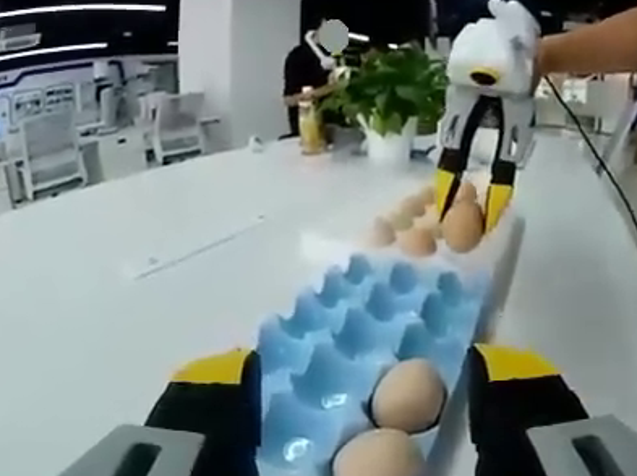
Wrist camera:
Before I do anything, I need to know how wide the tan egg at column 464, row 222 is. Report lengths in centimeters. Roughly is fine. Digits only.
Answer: 4
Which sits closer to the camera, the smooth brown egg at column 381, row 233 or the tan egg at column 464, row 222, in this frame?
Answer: tan egg
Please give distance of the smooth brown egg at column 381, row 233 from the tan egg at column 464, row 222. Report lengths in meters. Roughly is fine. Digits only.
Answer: 0.11
